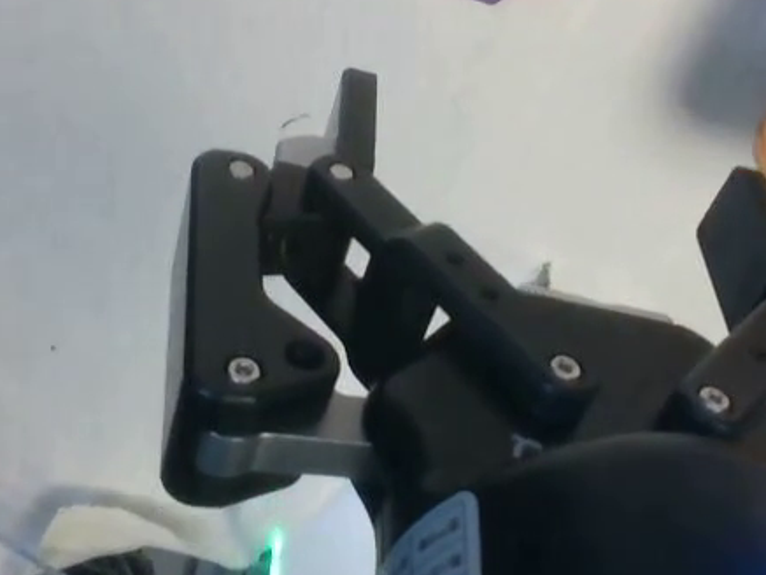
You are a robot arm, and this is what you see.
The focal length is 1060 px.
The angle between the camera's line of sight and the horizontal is 49 deg.
